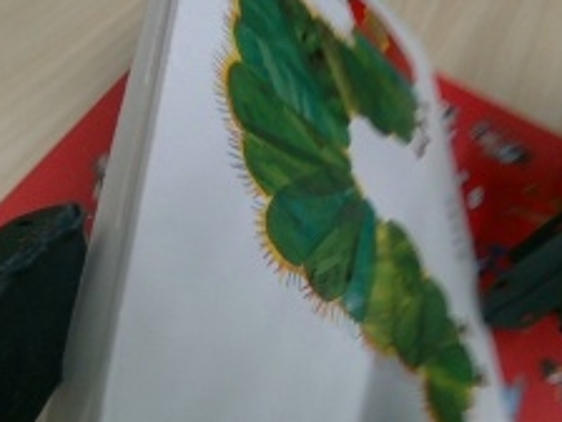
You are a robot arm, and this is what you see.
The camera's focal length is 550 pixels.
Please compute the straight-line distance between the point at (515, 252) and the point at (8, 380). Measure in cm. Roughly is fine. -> That's roughly 16 cm.
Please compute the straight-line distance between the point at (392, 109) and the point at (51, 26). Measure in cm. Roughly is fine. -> That's roughly 15 cm.
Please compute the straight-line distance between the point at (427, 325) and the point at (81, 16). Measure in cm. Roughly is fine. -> That's roughly 19 cm.
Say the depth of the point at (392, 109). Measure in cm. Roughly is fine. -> The depth is 19 cm.
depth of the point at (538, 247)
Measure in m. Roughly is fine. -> Somewhere near 0.17 m.
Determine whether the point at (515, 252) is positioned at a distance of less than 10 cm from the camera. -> nope
